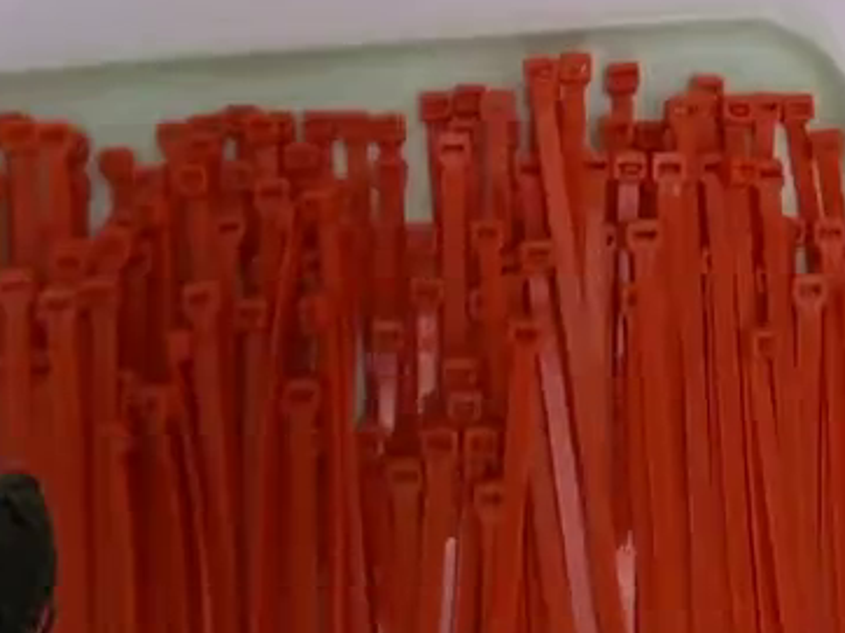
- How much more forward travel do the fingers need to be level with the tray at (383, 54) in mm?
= 178
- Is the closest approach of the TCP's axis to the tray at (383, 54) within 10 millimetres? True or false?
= False.
